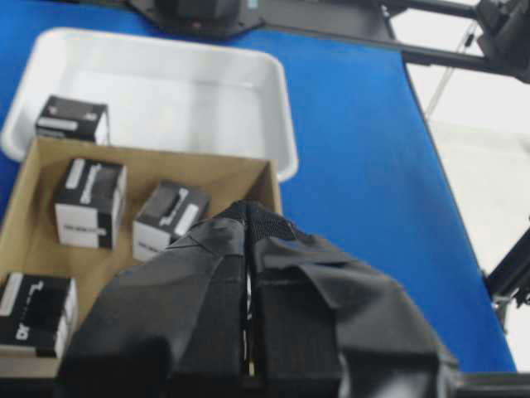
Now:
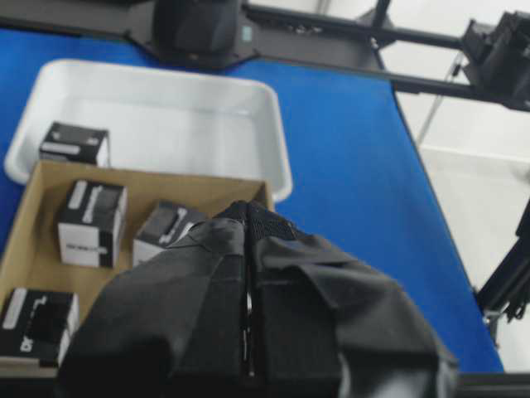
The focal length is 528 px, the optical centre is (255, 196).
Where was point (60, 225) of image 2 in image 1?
[57, 205]
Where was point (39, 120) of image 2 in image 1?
[35, 93]
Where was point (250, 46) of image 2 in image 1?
[256, 14]
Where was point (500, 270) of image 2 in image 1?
[511, 256]
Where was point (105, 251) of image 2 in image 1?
[104, 232]
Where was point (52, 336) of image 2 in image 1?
[49, 323]
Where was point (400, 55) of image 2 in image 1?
[411, 24]
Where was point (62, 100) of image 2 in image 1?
[60, 71]
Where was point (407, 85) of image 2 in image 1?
[419, 57]
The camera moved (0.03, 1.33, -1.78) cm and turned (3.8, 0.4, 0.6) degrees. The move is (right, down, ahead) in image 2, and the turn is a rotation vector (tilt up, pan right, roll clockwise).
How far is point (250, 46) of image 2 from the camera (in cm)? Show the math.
Same point in image 1: (256, 14)
Lens distortion: small
Corrected for the turn = (256, 14) rotated by (-3.8, -0.4, -0.6) degrees = (251, 52)
Parallax in y = 52 - 46 = 6 px, too small to triangulate
Depth by eye ~ 76.4 cm
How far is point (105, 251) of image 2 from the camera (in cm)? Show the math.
Same point in image 1: (104, 232)
Lens distortion: small
Corrected for the turn = (104, 232) rotated by (-3.8, -0.4, -0.6) degrees = (100, 269)
Parallax in y = 269 - 251 = 18 px
Pixels from centre = 269 - 196 = 73 px
Depth = (focal length * move down - pixels from centre * move ahead) / parallax = (528 * 1.33 - 73 * (-1.78)) / 18 = (702.24 - (-129.94)) / 18 = 832.18 / 18 = 46.2 cm
